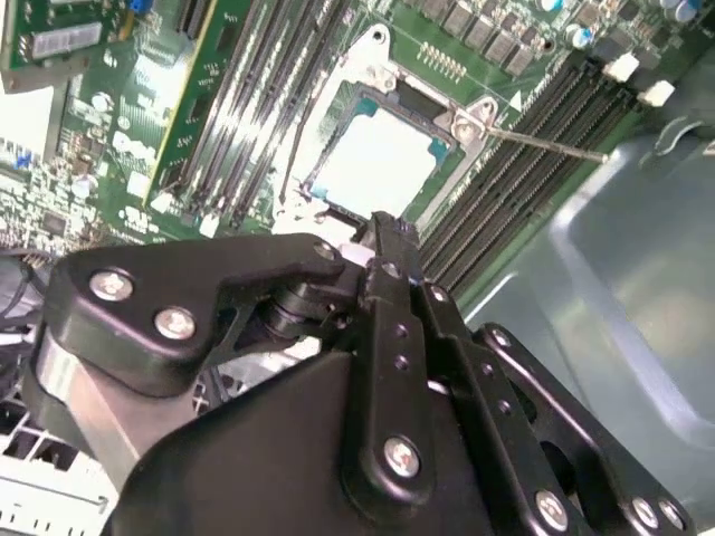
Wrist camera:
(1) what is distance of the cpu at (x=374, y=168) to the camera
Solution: approx. 20.3 centimeters
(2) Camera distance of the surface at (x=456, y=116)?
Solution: approx. 19.3 centimeters
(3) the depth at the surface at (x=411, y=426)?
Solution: approx. 6.8 centimeters
